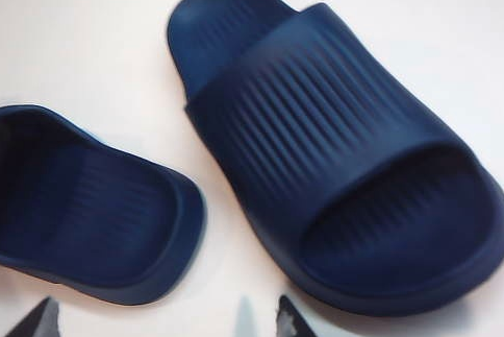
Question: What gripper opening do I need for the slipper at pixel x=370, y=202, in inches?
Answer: about 4 in

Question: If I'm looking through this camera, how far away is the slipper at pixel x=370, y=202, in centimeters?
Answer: about 24 cm

